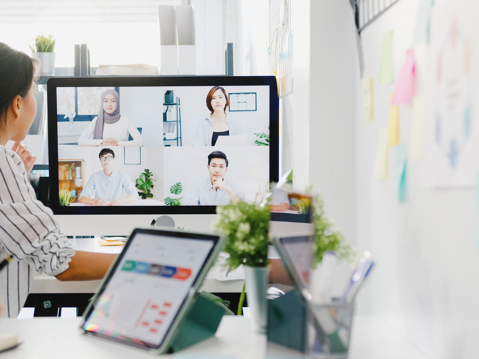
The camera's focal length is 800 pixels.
(1) Give me the range from the camera to the desktop monitor at (157, 148). A rough figure will do.
Solution: About 2.0 metres.
(2) Determine the length of the desktop monitor at (157, 148). A rough figure will do.
Solution: About 0.6 metres.
